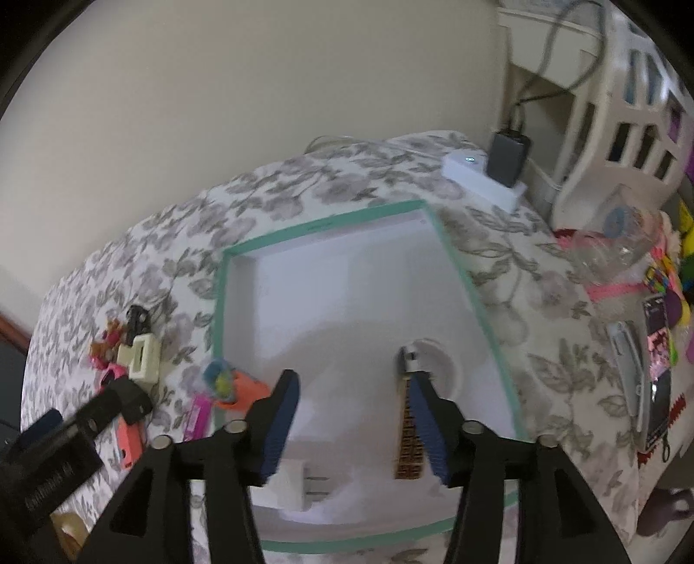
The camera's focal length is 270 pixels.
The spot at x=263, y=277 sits 27.9 cm from the camera.
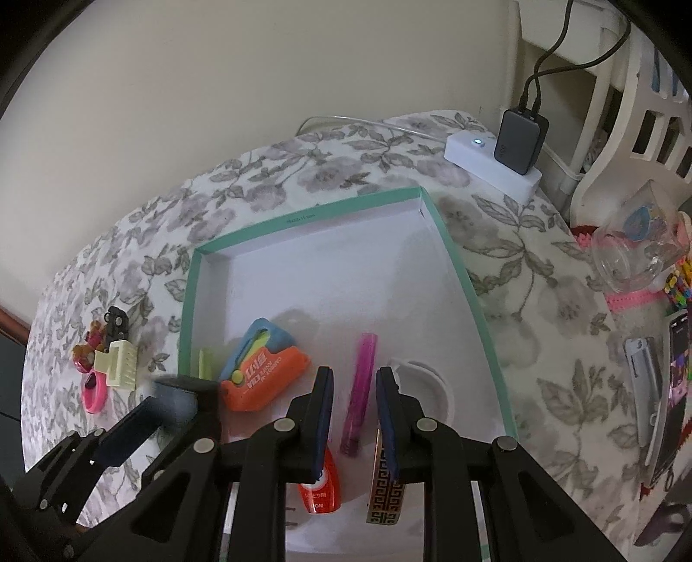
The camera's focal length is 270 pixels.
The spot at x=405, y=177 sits 26.8 cm from the camera.
